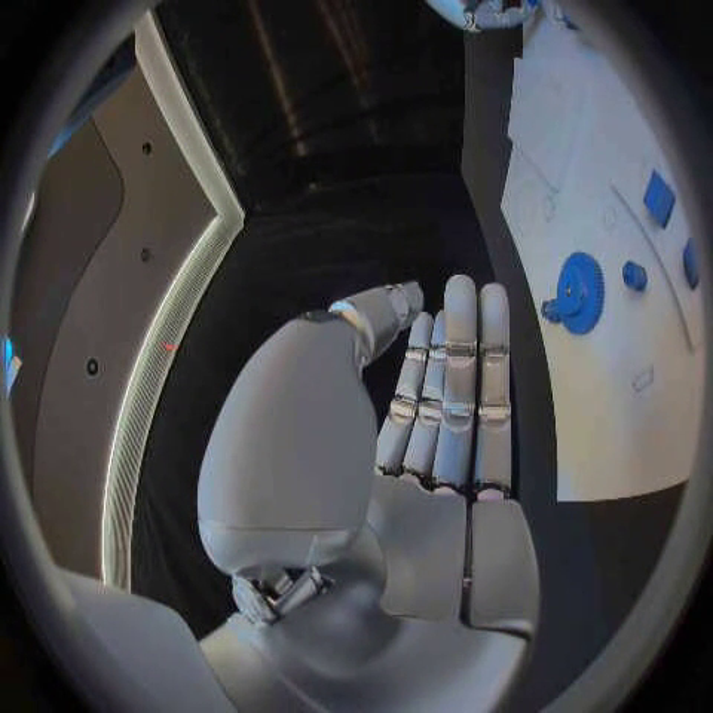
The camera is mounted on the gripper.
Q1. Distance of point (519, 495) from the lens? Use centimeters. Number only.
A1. 22.1

